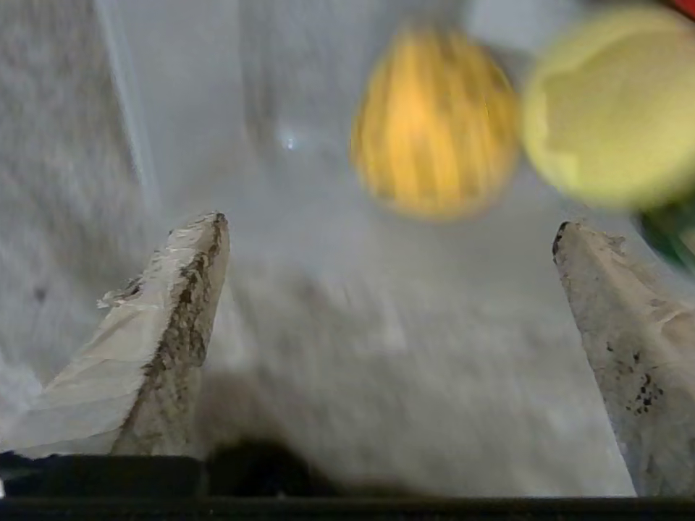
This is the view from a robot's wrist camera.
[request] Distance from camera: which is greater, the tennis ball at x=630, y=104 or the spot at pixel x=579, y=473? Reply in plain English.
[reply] My answer is the spot at pixel x=579, y=473.
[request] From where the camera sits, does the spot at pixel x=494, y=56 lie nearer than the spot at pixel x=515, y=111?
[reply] no
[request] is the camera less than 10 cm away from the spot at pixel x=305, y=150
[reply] no
